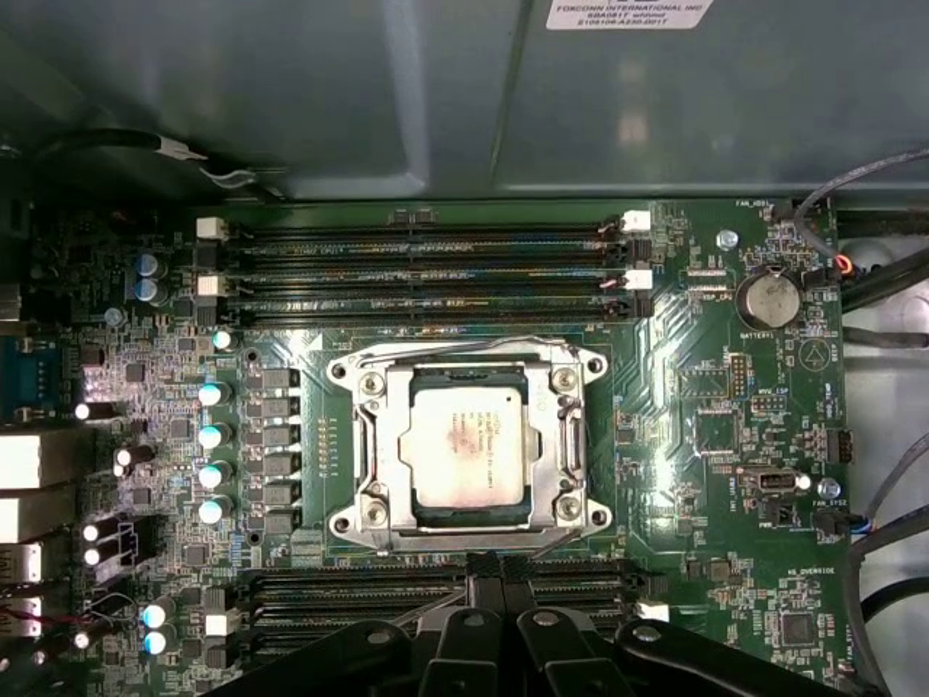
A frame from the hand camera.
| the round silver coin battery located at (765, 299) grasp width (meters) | 0.023 |
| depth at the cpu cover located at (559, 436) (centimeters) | 20.5 |
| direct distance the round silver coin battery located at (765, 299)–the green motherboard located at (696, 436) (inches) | 2.2 |
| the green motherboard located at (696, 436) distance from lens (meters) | 0.214 |
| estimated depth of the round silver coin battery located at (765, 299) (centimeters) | 21.0 |
